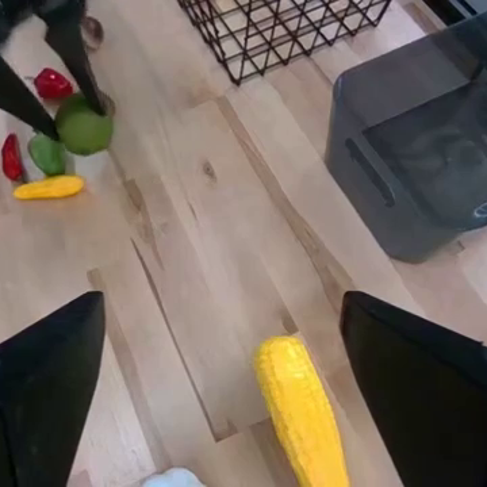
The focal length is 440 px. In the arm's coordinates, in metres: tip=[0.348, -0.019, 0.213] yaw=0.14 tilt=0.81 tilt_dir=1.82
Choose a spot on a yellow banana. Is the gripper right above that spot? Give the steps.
Yellow banana: at (302, 407)
Where the gripper would land: (245, 401)
Gap right in the picture ≈ 0.034 m
Gap up in the picture ≈ -0.007 m
Picture right, in the arm's axes = (cos(yaw), sin(yaw)) = (cos(0.14), sin(0.14)) = (0.990, 0.140)
Picture up, in the arm's axes = (-sin(yaw), cos(yaw)) = (-0.140, 0.990)
Move = gap right · picture right + gap up · picture up = 0.034 · (0.990, 0.140) + (-0.007) · (-0.140, 0.990) = (0.035, -0.002) m
Goal = tip + move = (0.348, -0.019) + (0.035, -0.002) = (0.383, -0.021) m
Length of the move = √(0.035² + (-0.002)²) = 0.035 m
Lined up (within 0.02 m)? 0.035 ≥ 0.02, so no
